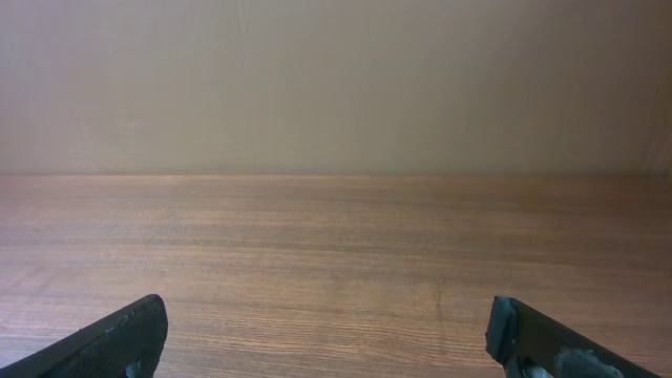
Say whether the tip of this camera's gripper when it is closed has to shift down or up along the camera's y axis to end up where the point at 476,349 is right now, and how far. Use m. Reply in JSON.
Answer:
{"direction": "down", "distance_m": 0.104}

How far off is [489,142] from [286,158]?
1.187 ft

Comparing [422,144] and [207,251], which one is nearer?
[207,251]

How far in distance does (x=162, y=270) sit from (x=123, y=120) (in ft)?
1.221

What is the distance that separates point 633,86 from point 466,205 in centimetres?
32.1

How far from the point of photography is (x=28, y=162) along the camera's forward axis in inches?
27.49

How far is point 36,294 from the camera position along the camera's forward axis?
37.5cm

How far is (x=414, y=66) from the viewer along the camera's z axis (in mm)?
539

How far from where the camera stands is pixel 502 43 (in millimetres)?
511

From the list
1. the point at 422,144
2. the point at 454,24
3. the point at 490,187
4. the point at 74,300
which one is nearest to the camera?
the point at 74,300

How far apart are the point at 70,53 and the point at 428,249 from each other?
2.202 ft

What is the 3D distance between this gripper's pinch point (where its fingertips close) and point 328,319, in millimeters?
250

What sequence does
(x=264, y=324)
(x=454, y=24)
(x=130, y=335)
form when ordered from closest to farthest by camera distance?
(x=130, y=335) < (x=264, y=324) < (x=454, y=24)

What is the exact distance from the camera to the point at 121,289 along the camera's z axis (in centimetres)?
37.8

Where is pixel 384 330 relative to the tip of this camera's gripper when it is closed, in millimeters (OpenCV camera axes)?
(49, 97, 219)

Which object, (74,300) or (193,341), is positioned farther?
(74,300)

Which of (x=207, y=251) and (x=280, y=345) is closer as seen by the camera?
(x=280, y=345)

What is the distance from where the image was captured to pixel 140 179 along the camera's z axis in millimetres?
655

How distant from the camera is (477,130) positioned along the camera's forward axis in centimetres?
57.6

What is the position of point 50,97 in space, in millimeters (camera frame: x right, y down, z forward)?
(-524, -170, 627)

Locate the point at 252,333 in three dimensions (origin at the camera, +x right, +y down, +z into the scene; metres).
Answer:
(-0.075, 0.136, 0.317)

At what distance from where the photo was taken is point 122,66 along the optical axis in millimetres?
586

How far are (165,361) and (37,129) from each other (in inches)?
24.74

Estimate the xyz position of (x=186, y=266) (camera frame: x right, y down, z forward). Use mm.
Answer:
(-176, 94, 410)

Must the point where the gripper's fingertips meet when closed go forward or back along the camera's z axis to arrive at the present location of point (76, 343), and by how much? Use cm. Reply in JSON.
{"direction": "back", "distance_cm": 3.1}

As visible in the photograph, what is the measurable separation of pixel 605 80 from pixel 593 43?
6.3 centimetres

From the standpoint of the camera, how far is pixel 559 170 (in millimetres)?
594
